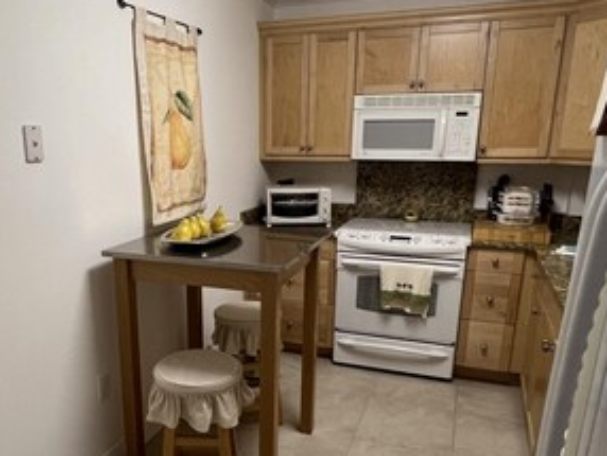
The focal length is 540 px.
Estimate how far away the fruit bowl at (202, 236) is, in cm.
224.8
